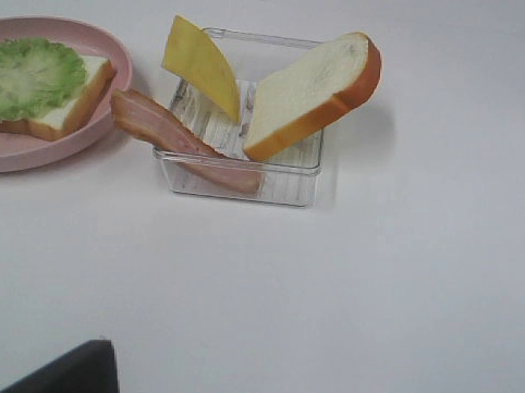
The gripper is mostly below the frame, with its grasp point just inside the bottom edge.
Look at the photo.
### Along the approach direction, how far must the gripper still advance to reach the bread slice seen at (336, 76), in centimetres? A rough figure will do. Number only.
36

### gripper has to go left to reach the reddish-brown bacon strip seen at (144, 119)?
Yes.

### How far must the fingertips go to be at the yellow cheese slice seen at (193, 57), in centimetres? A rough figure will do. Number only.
44

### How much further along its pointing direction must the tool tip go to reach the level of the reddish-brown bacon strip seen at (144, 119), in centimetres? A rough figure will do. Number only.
32

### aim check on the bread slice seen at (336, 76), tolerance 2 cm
No.

